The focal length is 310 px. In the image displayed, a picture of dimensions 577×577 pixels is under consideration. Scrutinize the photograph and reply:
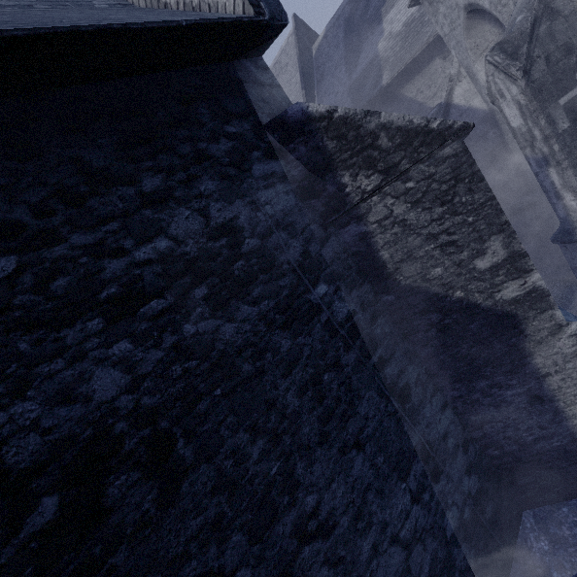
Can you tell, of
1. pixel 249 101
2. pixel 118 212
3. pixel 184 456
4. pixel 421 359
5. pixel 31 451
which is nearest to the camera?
pixel 31 451

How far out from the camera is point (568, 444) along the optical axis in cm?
385

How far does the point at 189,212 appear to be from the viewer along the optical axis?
9.08ft

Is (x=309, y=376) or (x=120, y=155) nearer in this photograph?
(x=120, y=155)

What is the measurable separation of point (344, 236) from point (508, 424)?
3190 millimetres

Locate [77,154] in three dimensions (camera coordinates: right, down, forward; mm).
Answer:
(-1618, -1027, 2396)

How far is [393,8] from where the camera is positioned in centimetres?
1046

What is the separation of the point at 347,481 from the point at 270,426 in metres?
0.99

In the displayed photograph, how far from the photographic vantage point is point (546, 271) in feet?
25.4

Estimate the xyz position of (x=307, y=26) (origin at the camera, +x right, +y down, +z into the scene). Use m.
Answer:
(0.96, -13.14, 15.36)

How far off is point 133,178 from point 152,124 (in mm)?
595

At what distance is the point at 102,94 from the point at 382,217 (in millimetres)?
2895

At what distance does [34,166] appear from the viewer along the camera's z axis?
2.23m

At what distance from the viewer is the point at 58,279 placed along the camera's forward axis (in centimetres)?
215

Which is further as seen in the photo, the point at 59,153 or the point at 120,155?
the point at 120,155

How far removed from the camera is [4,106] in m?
2.22

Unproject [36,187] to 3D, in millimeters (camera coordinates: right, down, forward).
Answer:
(-1771, -709, 2206)

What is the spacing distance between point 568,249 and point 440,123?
3.79 m

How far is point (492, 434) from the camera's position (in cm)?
405

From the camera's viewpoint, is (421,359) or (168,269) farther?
(421,359)

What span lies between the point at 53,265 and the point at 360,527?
3379 millimetres

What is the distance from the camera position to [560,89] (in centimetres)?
428

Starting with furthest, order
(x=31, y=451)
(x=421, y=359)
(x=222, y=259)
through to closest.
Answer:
(x=421, y=359)
(x=222, y=259)
(x=31, y=451)
